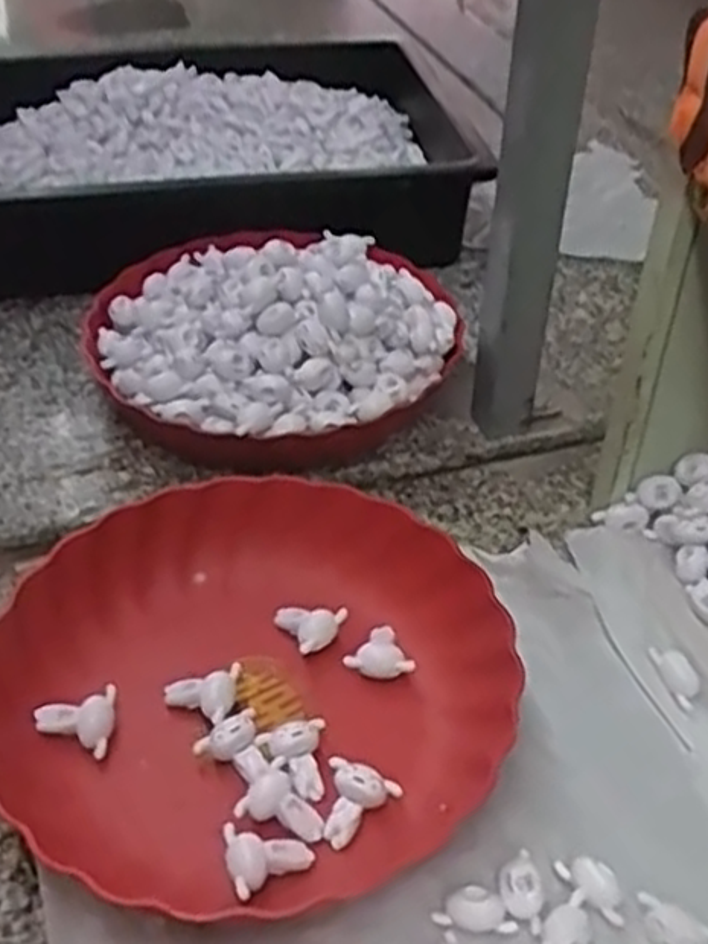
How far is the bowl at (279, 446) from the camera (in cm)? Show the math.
Edge pixels: (81, 341), (465, 341)
Actual span: about 25.7 cm
Span in the image = 465 - 81 = 384 px
Focal length: about 1010 px
Distance from the camera = focal length * actual span / span in the image = 1010 * 25.7 / 384 = 67.6 cm
